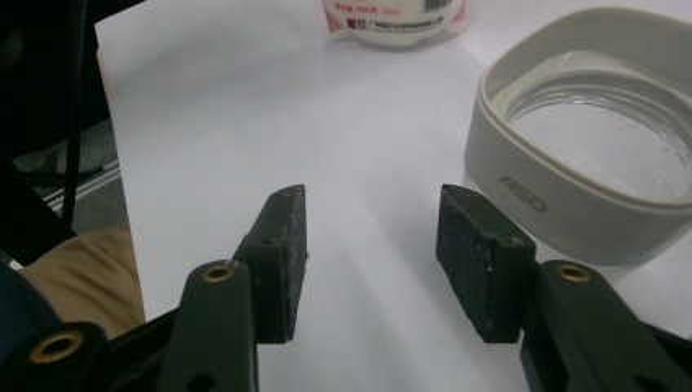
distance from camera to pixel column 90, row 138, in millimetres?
It's roughly 1312 millimetres from the lens.
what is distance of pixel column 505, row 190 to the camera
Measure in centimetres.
Somewhere near 12.0 centimetres.
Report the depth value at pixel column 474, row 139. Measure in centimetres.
Around 12.6 centimetres.
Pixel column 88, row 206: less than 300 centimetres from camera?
yep
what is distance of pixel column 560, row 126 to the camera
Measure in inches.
Close to 8.8 inches.
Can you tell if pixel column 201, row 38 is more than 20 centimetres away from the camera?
yep
